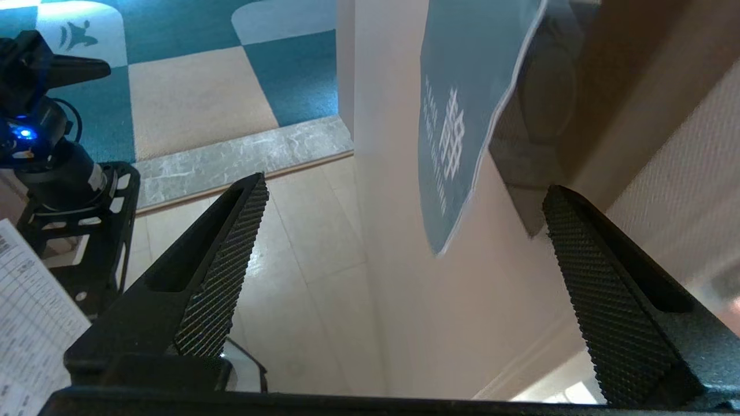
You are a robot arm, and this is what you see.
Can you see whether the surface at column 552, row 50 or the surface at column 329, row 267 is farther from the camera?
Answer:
the surface at column 329, row 267
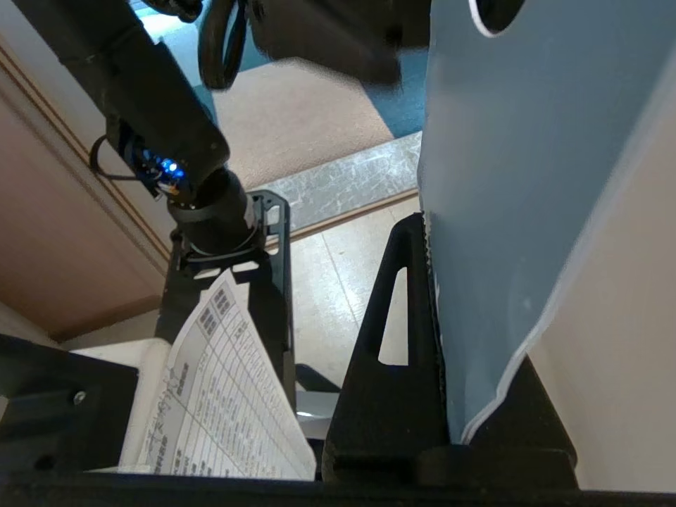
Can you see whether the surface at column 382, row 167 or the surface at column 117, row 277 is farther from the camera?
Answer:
the surface at column 382, row 167
